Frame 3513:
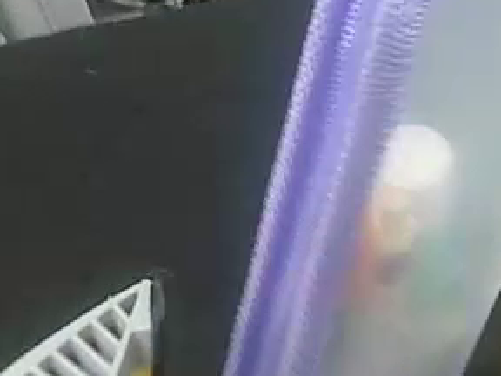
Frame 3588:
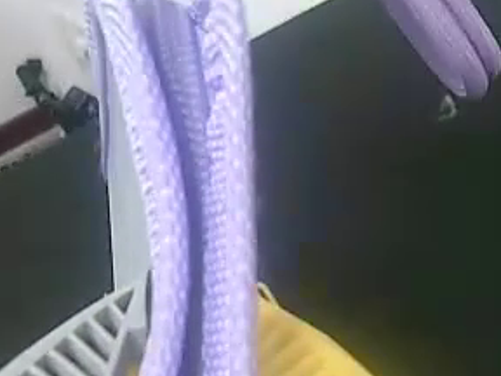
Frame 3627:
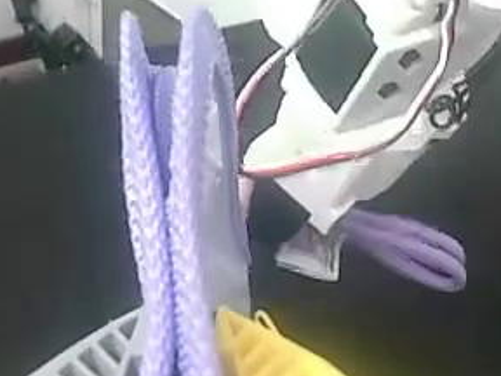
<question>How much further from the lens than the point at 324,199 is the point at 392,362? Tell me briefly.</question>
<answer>Estimated 2.3 in.</answer>
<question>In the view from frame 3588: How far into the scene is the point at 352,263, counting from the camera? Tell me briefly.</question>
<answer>About 15.2 in from the camera.</answer>
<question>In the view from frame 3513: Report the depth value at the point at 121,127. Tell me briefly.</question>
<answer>About 16.8 in from the camera.</answer>
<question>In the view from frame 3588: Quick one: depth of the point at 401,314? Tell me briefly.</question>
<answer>Looks like 14.0 in.</answer>
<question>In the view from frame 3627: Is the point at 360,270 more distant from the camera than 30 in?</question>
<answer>No</answer>
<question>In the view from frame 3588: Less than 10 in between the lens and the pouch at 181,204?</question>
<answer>Yes</answer>
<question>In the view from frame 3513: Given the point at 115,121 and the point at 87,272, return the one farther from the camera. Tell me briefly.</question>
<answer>The point at 115,121 is more distant.</answer>
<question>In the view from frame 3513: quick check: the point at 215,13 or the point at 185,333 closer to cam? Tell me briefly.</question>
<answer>The point at 185,333 is nearer.</answer>
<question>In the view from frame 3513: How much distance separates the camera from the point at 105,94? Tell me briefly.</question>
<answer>Somewhere near 17.6 in.</answer>
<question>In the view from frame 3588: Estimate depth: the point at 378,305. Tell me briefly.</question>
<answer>Estimated at 14.2 in.</answer>
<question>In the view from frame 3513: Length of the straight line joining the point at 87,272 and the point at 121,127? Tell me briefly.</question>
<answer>Close to 3.9 in.</answer>
